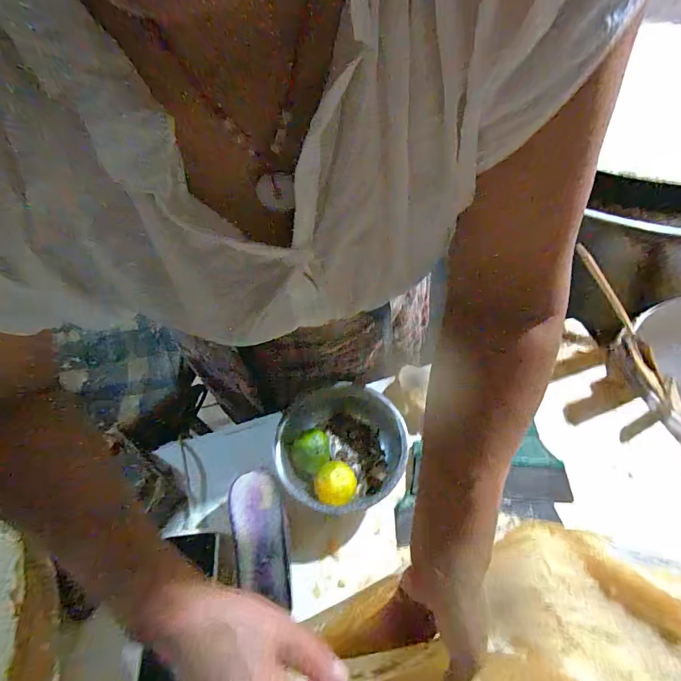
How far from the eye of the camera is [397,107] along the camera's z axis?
0.183 metres

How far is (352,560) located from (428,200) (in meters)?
0.432

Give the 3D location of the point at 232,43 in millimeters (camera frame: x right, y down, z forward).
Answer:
(-45, -123, 165)

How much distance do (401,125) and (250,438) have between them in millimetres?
485

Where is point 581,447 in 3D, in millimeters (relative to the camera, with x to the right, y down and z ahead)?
(329, 147, 543)

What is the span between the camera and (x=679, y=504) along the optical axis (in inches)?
19.06

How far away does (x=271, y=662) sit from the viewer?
249mm

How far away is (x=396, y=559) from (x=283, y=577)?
0.450 ft

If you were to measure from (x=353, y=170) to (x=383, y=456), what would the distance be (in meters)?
0.419

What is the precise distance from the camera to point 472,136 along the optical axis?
0.639ft

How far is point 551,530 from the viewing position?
43.8 cm

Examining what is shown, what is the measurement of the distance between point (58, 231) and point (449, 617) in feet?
1.201

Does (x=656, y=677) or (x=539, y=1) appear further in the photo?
(x=656, y=677)

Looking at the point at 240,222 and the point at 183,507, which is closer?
the point at 240,222

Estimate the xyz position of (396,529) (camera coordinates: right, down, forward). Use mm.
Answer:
(70, 236, 495)

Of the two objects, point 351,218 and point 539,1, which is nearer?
point 539,1

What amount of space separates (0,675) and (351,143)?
22.93 inches

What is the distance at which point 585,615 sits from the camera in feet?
1.303

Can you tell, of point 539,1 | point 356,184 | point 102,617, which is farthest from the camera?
point 102,617

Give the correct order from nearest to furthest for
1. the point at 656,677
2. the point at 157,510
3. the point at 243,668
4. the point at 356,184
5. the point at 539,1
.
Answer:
the point at 539,1 < the point at 356,184 < the point at 243,668 < the point at 656,677 < the point at 157,510

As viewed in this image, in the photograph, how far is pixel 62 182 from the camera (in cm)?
18.9

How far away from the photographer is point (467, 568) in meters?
0.296

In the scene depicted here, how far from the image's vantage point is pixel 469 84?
176 millimetres
